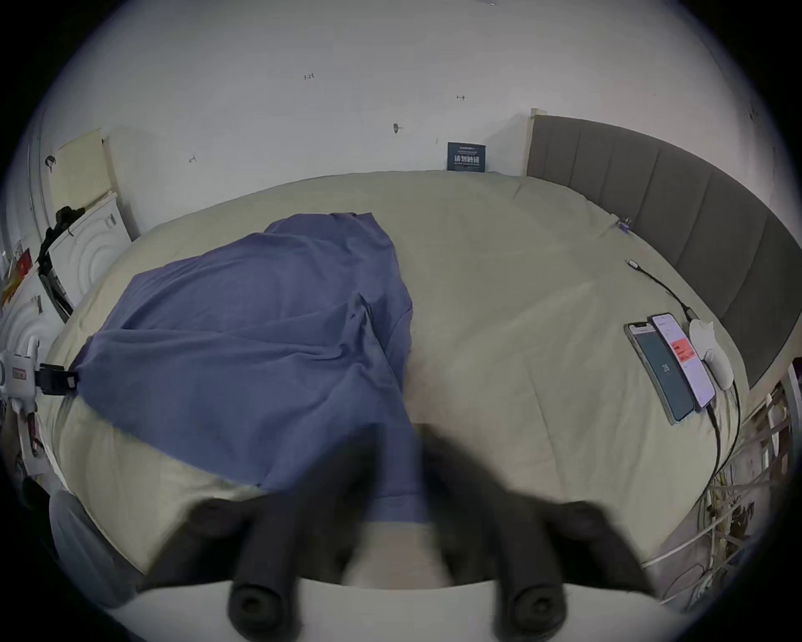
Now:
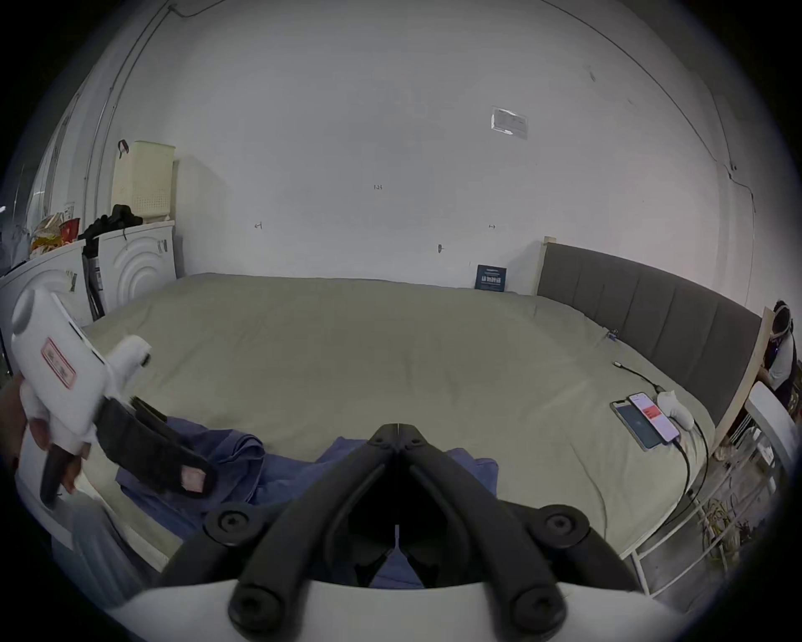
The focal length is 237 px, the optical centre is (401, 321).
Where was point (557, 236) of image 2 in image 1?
[546, 109]
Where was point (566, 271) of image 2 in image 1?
[560, 145]
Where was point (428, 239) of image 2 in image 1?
[380, 119]
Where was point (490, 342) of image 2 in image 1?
[434, 223]
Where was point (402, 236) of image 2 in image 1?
[347, 122]
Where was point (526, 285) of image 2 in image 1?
[512, 164]
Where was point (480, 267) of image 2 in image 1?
[451, 145]
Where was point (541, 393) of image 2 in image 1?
[504, 301]
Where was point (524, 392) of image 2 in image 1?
[470, 298]
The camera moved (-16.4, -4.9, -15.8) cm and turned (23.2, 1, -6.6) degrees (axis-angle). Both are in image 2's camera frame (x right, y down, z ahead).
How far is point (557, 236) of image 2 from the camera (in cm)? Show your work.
Same point in image 1: (546, 109)
Lens distortion: too large to triangulate
Depth ≈ 114.5 cm
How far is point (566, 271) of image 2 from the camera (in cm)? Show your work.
Same point in image 1: (560, 145)
Lens distortion: too large to triangulate
Depth ≈ 91.8 cm
